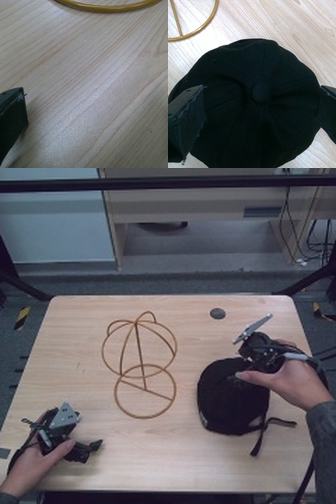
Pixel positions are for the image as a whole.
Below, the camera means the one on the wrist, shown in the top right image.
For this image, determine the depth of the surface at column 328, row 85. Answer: 252 mm
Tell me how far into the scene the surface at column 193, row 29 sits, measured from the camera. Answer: 245 mm
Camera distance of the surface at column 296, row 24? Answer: 266 mm
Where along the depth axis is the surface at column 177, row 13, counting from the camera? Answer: 247 mm
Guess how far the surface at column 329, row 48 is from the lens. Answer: 265 mm
